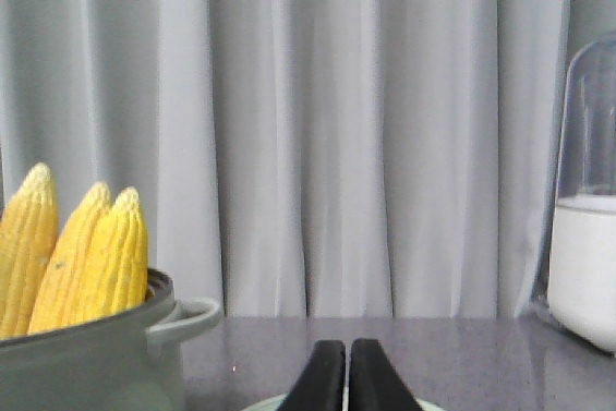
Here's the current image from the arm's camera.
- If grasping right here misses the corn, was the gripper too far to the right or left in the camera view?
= right
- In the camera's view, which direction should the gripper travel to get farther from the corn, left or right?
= right
